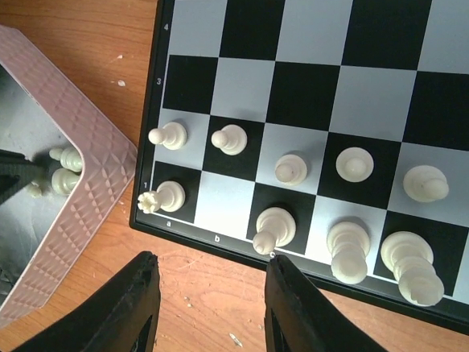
the board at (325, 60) lateral position vs fingertips	Right 0.052 m.
vertical aim offset for the board, gripper frame	Up 0.045 m.
end effector advance needed to reach the board	0.087 m.
